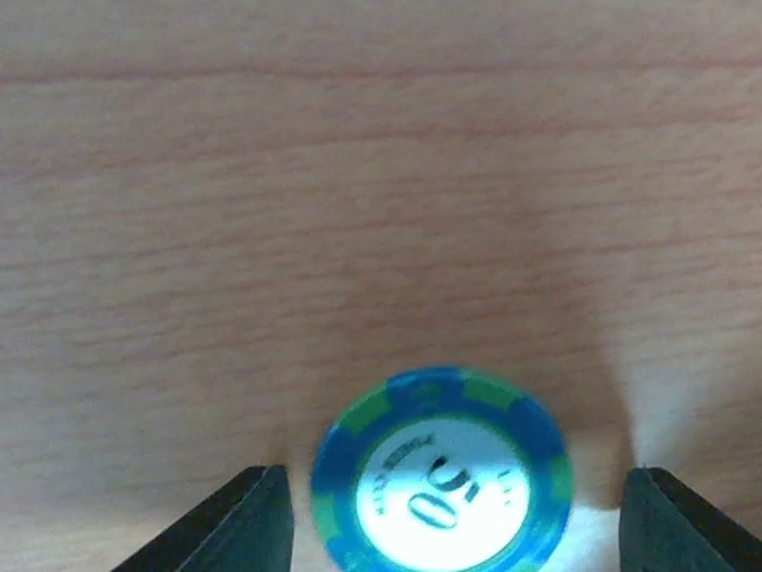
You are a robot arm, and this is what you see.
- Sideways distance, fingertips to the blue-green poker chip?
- 0.2 cm to the left
